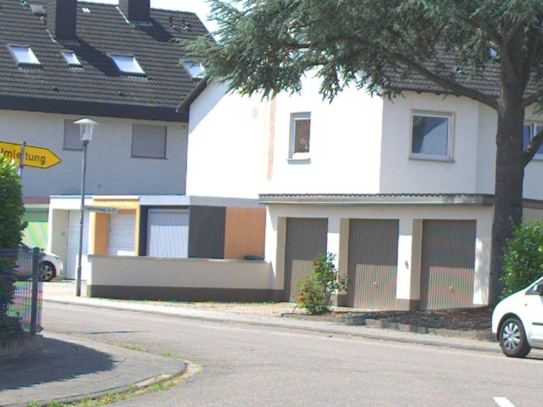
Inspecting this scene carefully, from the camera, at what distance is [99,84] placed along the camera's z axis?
7814cm

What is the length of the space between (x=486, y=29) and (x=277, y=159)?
2019 cm

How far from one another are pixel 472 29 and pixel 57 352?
22.7 meters

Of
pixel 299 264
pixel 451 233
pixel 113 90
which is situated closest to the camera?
pixel 451 233

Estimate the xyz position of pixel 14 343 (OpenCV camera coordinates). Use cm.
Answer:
(-293, 159, 2406)

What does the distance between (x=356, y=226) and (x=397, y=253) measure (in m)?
1.46

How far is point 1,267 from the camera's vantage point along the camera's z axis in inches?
935

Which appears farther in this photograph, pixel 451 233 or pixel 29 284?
pixel 451 233

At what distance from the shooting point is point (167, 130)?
7996 cm

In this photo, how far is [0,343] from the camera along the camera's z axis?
23.6 m

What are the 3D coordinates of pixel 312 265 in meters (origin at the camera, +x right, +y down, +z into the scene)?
(1.03, 1.53, 53.07)

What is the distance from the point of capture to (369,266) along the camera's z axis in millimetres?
50995

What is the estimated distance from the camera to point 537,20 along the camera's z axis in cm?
3999

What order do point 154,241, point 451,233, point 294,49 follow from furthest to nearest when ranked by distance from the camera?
point 154,241
point 451,233
point 294,49

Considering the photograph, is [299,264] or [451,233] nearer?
[451,233]

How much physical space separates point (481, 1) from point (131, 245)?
82.1 ft

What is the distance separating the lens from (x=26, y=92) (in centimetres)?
7615

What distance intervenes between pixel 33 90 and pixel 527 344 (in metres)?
46.4

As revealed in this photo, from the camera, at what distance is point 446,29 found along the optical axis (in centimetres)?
4634

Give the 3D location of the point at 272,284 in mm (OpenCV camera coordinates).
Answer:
(17, 2029, 53305)

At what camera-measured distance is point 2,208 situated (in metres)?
23.8

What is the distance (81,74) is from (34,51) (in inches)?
78.1
